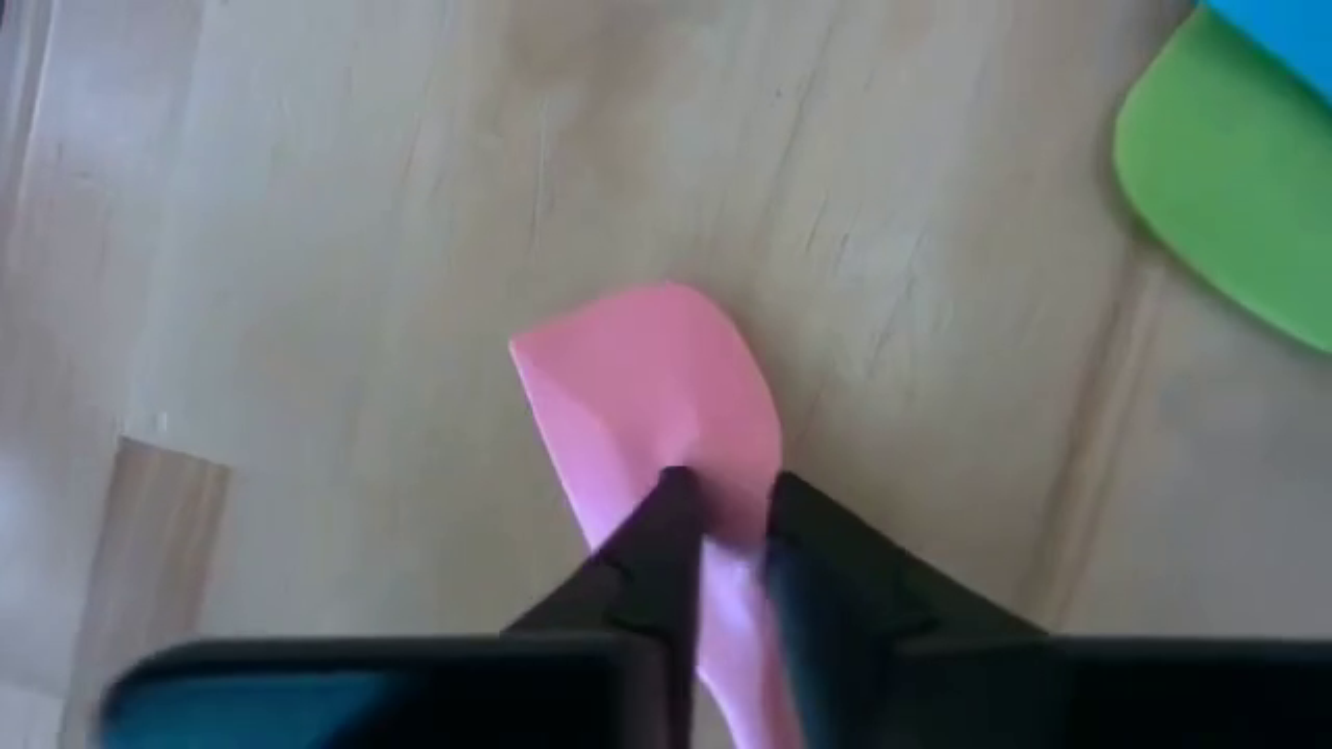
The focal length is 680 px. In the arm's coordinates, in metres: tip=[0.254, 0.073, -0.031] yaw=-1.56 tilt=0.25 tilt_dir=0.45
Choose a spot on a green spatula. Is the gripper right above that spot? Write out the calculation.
Green spatula: at (1222, 132)
Where the gripper would land: (734, 498)
Error right in the image ≈ 0.064 m
Error up in the image ≈ 0.053 m
Image right, in the arm's axes = (cos(yaw), sin(yaw)) = (cos(-1.56), sin(-1.56)) = (0.011, -1.000)
Image up, in the arm's axes = (-sin(yaw), cos(yaw)) = (1.000, 0.011)
Move = error right · image right + error up · image up = 0.064 · (0.011, -1.000) + 0.053 · (1.000, 0.011) = (0.054, -0.063) m
New position = tip + move = (0.254, 0.073) + (0.054, -0.063) = (0.308, 0.010) m
Length of the move = √(0.054² + (-0.063)²) = 0.083 m
Lined up (within 0.02 m)? 0.083 ≥ 0.02, so no
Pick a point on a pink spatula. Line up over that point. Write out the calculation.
Pink spatula: at (646, 385)
Where the gripper would land: (734, 498)
Error right in the image ≈ -0.014 m
Error up in the image ≈ 0.018 m
Image right, in the arm's axes = (cos(yaw), sin(yaw)) = (cos(-1.56), sin(-1.56)) = (0.011, -1.000)
Image up, in the arm's axes = (-sin(yaw), cos(yaw)) = (1.000, 0.011)
Move = error right · image right + error up · image up = -0.014 · (0.011, -1.000) + 0.018 · (1.000, 0.011) = (0.018, 0.014) m
New position = tip + move = (0.254, 0.073) + (0.018, 0.014) = (0.272, 0.087) m
Length of the move = √(0.018² + 0.014²) = 0.023 m
Lined up before the move (within 0.02 m)? 0.023 ≥ 0.02, so no
